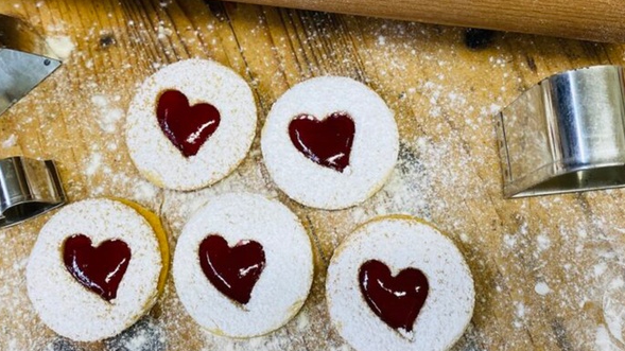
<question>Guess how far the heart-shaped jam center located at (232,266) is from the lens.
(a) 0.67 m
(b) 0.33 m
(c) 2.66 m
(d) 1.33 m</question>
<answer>b</answer>
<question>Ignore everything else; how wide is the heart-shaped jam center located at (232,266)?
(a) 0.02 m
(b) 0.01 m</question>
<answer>a</answer>
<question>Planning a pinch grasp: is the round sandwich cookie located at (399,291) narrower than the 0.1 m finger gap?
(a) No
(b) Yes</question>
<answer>b</answer>
